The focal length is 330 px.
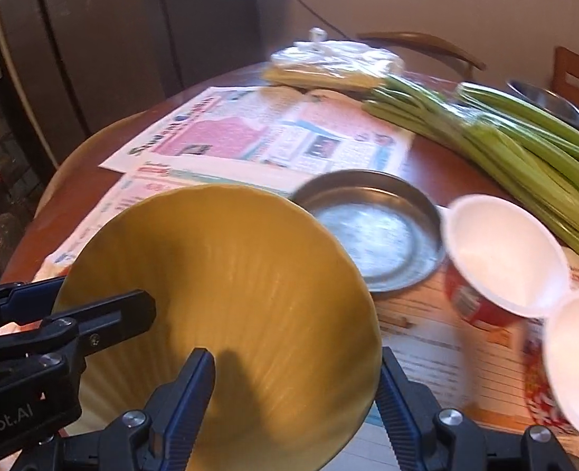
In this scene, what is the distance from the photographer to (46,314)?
129 millimetres

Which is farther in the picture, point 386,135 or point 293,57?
point 293,57

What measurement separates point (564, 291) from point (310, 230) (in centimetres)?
18.4

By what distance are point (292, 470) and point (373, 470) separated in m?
0.087

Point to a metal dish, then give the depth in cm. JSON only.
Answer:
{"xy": [376, 234], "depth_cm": 26.9}

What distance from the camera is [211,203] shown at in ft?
0.476

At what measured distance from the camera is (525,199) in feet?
0.910

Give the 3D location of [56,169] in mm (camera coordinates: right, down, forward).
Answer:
(-1219, -382, 1358)

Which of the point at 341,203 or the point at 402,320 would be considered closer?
the point at 402,320

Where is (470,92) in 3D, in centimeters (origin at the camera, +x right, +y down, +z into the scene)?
(29.6, -24.5, 44.0)

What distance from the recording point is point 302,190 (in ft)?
0.947

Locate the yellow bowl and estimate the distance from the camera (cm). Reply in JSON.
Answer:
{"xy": [233, 303], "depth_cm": 14.4}

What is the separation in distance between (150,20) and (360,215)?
2.651 ft

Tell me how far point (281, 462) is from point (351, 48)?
0.582 m

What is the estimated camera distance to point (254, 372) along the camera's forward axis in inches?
5.09

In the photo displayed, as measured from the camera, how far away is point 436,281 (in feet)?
0.757

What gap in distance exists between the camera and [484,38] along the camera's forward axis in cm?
90.8

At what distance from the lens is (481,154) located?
31.4 cm

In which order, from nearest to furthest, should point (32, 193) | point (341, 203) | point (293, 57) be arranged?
point (341, 203) < point (293, 57) < point (32, 193)
